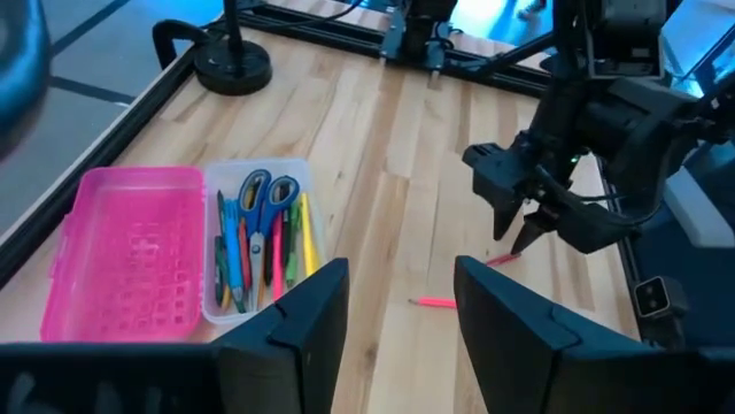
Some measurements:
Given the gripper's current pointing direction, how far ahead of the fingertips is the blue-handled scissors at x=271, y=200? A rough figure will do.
About 0.35m along the axis.

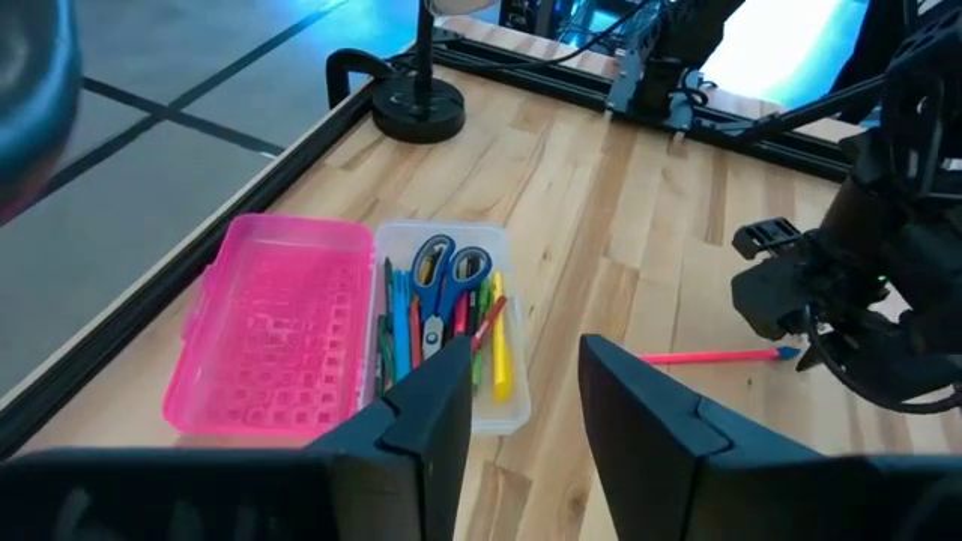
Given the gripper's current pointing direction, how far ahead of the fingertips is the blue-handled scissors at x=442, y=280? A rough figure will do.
About 0.34m along the axis.

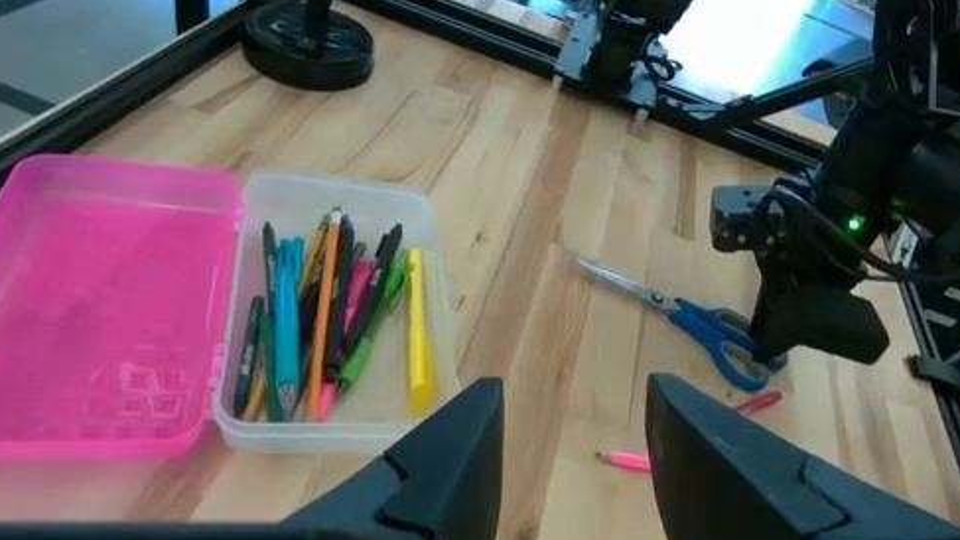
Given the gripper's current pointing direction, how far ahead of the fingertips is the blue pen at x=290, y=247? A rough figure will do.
About 0.32m along the axis.

